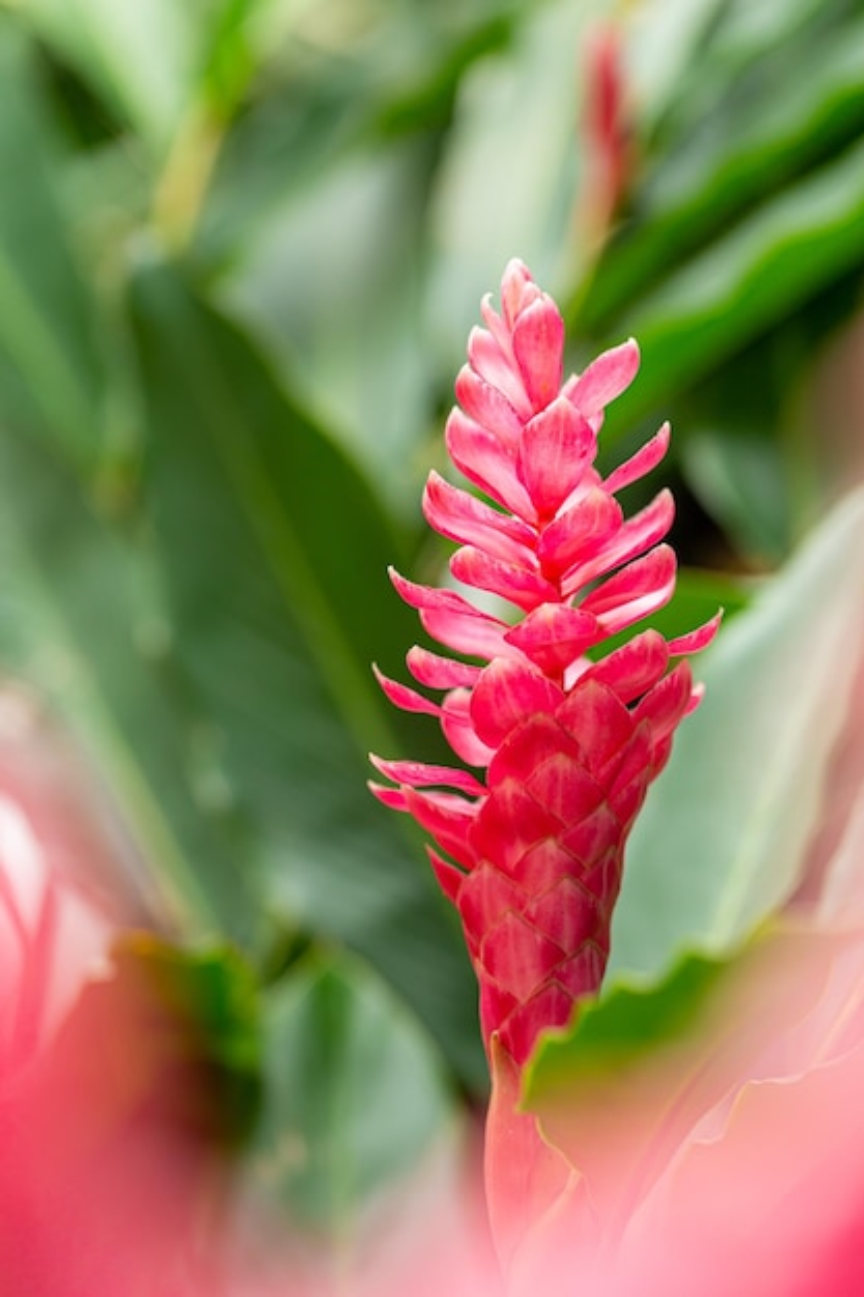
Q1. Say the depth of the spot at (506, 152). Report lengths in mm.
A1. 867

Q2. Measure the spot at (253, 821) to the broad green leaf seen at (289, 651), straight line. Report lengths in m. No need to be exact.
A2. 0.05

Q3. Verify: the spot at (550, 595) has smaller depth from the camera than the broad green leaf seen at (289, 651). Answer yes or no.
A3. yes

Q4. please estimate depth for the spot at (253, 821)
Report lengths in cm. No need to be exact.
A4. 72

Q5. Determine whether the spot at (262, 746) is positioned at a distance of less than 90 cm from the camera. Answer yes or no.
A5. yes

